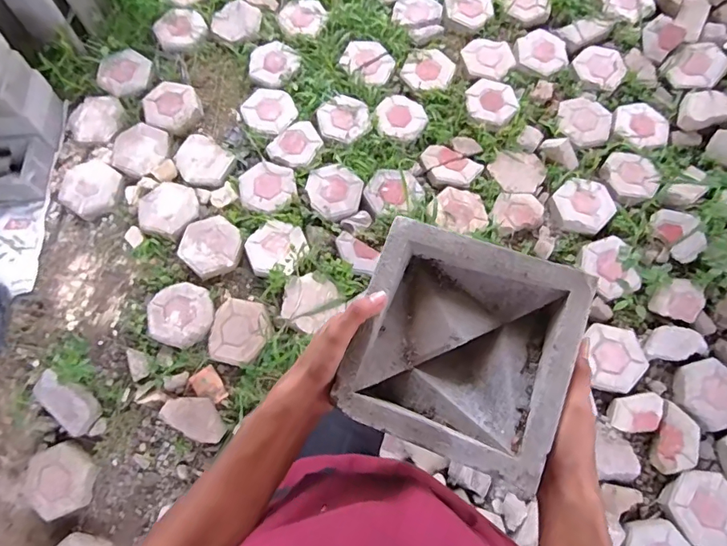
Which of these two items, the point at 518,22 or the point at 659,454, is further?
the point at 518,22

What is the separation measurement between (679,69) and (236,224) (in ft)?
5.775

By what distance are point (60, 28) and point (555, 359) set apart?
2.050 m

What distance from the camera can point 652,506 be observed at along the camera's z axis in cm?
138.3

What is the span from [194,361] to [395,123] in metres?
1.109

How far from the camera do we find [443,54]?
1.851m

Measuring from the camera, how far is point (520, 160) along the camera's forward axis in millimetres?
1718

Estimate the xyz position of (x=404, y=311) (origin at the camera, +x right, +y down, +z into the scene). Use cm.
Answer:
(4.3, 4.0, 48.1)

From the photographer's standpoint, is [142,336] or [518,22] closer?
[142,336]

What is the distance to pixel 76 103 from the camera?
1760 millimetres

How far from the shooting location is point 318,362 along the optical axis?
434 millimetres

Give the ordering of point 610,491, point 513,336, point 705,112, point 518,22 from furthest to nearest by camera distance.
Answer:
point 518,22 → point 705,112 → point 610,491 → point 513,336

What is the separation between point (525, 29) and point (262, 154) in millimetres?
1187

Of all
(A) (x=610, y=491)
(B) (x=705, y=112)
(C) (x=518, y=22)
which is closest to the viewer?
(A) (x=610, y=491)

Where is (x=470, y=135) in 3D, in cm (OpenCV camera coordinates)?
(40.1, -51.5, 173.5)

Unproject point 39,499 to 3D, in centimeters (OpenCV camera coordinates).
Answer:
(-96.5, 67.6, 138.1)

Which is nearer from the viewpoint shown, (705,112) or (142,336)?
(142,336)

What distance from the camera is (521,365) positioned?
1.455ft

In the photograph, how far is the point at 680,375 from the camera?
4.722ft

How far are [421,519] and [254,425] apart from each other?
166 millimetres

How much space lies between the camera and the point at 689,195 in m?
1.594

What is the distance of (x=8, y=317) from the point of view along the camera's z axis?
1511mm

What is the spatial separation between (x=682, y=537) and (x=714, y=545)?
8.9cm
